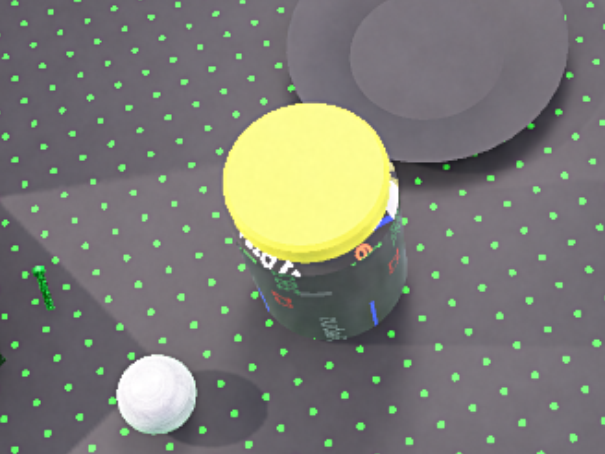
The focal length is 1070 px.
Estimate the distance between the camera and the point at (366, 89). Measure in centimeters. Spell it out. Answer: fifty-seven centimetres
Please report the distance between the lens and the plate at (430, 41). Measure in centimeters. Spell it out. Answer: fifty-eight centimetres
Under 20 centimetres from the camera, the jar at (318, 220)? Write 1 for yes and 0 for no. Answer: 0
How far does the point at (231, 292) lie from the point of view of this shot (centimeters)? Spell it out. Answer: fifty-four centimetres
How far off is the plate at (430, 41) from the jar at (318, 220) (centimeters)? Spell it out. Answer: nineteen centimetres
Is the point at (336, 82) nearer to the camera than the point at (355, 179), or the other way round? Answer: the point at (355, 179)
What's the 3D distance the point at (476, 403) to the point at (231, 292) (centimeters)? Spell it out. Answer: thirteen centimetres
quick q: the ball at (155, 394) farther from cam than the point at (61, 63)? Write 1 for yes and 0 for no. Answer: 0
